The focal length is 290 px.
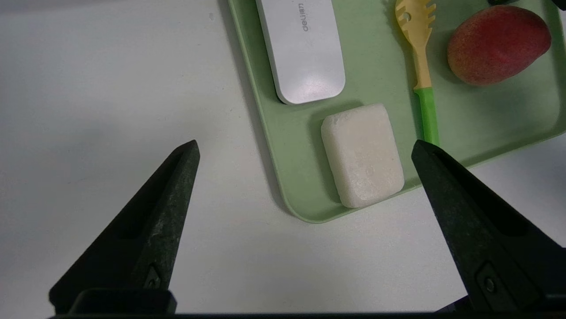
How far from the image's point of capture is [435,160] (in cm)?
10.5

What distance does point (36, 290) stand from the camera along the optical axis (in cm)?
21.5

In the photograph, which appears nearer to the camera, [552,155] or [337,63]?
[337,63]

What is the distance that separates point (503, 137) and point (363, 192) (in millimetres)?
209

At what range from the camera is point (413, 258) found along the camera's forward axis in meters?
0.299

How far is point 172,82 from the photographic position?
0.239 meters

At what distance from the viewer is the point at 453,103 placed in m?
0.309

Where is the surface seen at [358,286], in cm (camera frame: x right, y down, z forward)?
(7.8, 12.8, 28.3)

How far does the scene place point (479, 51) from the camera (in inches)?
10.33

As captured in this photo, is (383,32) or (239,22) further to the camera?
(383,32)

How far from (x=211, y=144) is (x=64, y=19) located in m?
0.147

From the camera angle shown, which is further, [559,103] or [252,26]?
[559,103]

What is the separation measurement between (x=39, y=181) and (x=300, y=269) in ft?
0.743

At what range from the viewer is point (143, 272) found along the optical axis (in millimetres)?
70

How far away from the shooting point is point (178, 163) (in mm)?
104

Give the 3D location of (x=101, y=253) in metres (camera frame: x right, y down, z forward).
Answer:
(-0.043, 0.023, 0.069)

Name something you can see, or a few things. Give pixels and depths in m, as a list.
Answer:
- tray (305,148): 0.266 m

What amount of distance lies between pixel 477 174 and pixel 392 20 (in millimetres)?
196
